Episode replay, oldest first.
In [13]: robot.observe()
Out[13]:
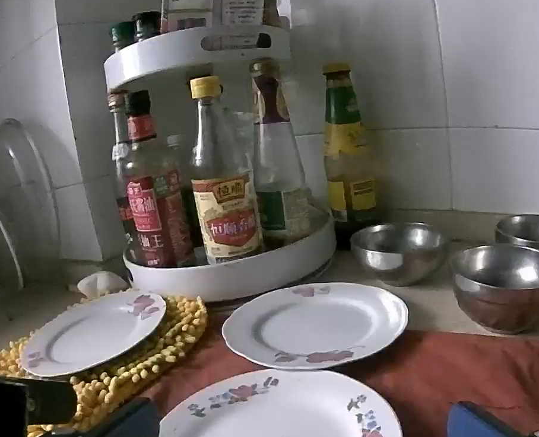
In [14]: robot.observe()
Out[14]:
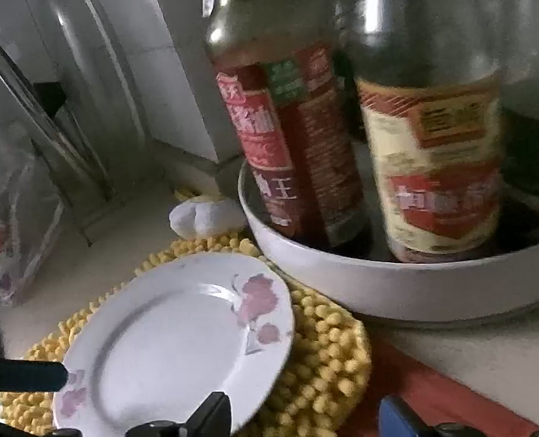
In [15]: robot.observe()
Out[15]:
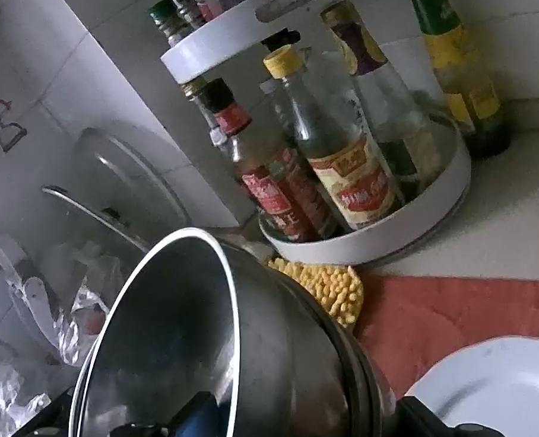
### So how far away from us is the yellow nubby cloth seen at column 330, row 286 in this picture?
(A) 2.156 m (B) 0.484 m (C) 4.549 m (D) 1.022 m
(B)

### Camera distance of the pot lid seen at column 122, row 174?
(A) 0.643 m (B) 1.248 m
(A)

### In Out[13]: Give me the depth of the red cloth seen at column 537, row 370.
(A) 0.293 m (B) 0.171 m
(A)

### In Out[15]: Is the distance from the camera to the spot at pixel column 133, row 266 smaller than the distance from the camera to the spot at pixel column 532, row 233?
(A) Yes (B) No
(B)

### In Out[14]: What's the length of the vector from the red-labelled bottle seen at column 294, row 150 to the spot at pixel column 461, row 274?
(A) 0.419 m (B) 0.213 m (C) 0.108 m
(C)

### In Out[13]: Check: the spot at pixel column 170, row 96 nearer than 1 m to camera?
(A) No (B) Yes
(B)

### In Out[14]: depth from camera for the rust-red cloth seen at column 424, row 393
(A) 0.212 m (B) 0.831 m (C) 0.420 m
(A)

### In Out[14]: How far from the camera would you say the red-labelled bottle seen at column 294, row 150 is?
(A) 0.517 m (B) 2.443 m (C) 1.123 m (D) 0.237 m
(D)

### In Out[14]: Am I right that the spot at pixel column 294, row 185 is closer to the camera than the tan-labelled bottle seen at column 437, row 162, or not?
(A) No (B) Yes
(A)

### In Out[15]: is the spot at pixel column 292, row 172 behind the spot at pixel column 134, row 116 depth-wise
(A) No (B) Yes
(A)

